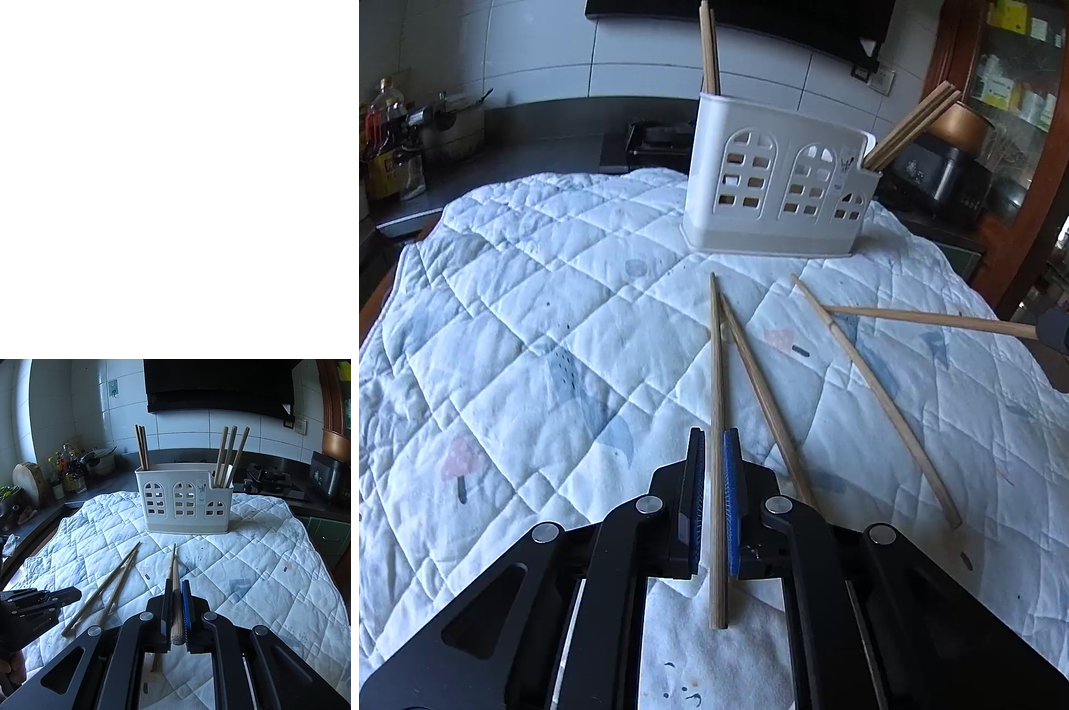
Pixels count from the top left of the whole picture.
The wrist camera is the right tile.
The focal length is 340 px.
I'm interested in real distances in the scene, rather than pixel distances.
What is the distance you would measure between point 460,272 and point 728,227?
0.249 m

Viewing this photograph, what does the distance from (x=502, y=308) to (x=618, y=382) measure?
0.384 feet

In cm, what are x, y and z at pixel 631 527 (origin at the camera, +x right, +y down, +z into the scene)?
(-1.9, 4.0, 7.0)

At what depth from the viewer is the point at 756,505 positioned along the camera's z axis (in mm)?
82

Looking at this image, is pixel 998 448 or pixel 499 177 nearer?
pixel 998 448

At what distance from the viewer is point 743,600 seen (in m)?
0.114

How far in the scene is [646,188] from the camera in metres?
0.402

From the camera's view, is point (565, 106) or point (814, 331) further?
point (565, 106)

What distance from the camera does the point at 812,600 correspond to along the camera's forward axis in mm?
49

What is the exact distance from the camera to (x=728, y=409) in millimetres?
183

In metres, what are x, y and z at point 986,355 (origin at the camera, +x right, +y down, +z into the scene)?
(0.292, 0.001, 0.275)

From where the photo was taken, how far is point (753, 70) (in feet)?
2.434

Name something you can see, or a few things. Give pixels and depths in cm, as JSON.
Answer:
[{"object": "white utensil holder", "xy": [778, 181], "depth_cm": 26.2}, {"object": "white quilted cloth", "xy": [520, 327], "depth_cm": 20.1}]

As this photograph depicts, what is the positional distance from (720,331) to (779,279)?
0.310 ft

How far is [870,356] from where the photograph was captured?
0.778 ft

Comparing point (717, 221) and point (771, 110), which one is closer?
point (771, 110)

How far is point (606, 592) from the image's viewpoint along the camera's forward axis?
0.166ft

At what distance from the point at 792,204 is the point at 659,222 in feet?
0.453
